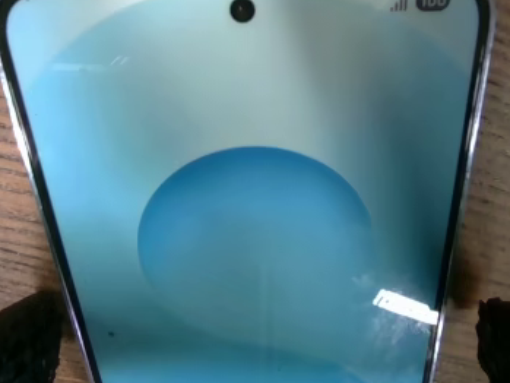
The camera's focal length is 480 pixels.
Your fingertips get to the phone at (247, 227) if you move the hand 0 inches to the left, 1 inch up and 0 inches back.
